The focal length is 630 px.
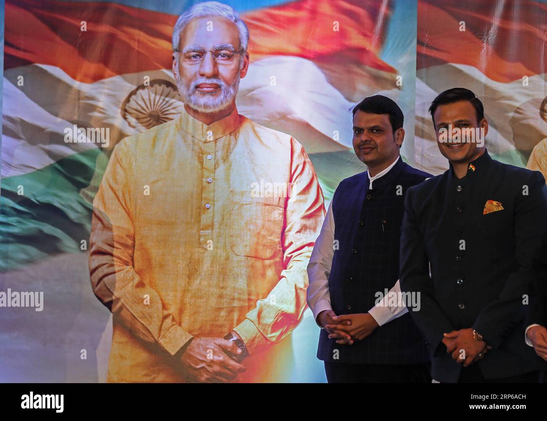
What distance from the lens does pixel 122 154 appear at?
4.23m

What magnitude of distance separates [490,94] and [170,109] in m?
2.13

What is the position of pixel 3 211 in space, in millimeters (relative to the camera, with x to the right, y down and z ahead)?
(-1814, 6, 4258)

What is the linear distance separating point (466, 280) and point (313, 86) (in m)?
1.69

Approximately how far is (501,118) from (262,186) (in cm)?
164

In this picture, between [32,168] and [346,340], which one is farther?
[32,168]

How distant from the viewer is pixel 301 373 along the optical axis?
4121 mm

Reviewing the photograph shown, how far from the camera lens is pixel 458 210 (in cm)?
333

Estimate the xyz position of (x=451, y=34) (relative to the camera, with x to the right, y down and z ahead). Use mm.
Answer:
(1179, -1166, 4195)

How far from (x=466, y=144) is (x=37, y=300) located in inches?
114

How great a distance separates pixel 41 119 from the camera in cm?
428

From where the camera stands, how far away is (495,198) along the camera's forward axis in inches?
129

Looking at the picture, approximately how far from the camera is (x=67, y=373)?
4.18 meters

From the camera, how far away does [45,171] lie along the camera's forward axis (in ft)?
14.0

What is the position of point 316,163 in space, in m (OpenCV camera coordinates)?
(0.28, -0.31, 4.20)

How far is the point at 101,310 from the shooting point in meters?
4.19

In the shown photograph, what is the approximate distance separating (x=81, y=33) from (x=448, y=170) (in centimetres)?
260

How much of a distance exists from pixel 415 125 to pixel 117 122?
198 cm

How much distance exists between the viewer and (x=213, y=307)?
4105 millimetres
